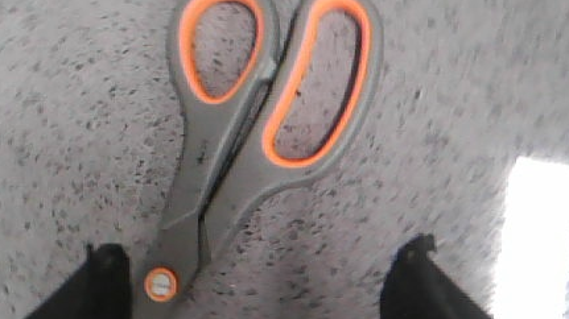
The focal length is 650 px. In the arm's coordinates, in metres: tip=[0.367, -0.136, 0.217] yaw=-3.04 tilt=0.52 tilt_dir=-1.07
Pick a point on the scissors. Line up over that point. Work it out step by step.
Scissors: at (230, 168)
Where the gripper would land: (317, 244)
Error right in the picture ≈ -0.030 m
Error up in the picture ≈ 0.025 m
Picture right, in the arm's axes = (cos(yaw), sin(yaw)) = (cos(-3.04), sin(-3.04)) = (-0.995, -0.101)
Picture up, in the arm's axes = (-sin(yaw), cos(yaw)) = (0.101, -0.995)
Move = error right × picture right + error up × picture up = -0.030 × (-0.995, -0.101) + 0.025 × (0.101, -0.995) = (0.032, -0.022) m
Target = tip + move = (0.367, -0.136) + (0.032, -0.022) = (0.399, -0.158) m
Length of the move = √(0.032² + (-0.022)²) = 0.039 m
Lined up before moving (within 0.02 m)? 0.039 ≥ 0.02, so no
